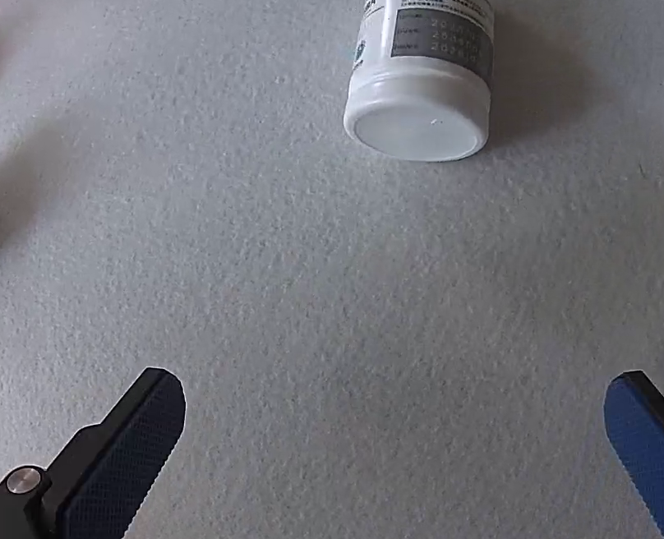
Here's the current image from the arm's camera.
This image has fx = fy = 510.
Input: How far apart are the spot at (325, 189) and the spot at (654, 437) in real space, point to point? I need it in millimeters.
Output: 114 mm
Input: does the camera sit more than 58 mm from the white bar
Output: The camera can't see the white bar from here.
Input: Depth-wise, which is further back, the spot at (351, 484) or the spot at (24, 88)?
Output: the spot at (24, 88)
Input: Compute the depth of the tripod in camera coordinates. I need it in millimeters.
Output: I can't see the tripod here.
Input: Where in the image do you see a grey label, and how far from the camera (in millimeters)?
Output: (428, 44), 115 mm
